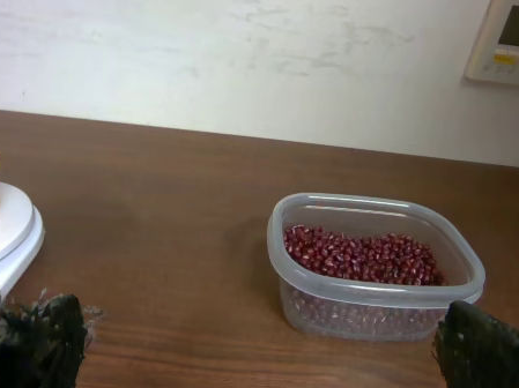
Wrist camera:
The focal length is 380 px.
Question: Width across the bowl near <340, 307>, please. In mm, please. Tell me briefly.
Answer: The breadth of the bowl near <340, 307> is about 155 millimeters.

